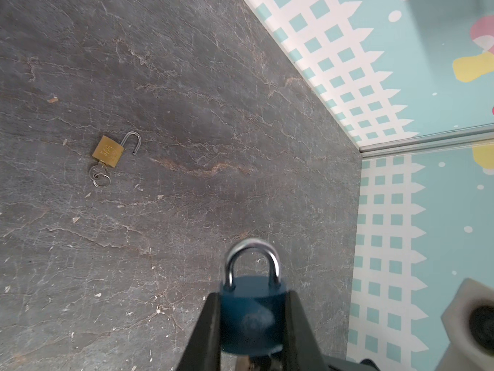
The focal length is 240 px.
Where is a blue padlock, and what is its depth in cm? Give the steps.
Pixel: (252, 307)
Edge pixels: (221, 295), (284, 299)
Apparent size = √((284 − 221)² + (299 − 295)²) = 63 px
Physical size ≈ 2.3 cm
Depth = focal length × physical size ÷ apparent size = 240 × 2.3 ÷ 63 = 8.8 cm
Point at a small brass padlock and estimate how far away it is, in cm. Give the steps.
Pixel: (107, 153)
Edge pixels: (91, 177), (130, 131)
Apparent size = √((130 − 91)² + (177 − 131)²) = 60 px
Physical size ≈ 6.2 cm
Depth = focal length × physical size ÷ apparent size = 240 × 6.2 ÷ 60 = 24.8 cm
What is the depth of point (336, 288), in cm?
58.5
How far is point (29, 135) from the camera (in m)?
0.223
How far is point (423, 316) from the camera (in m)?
0.557
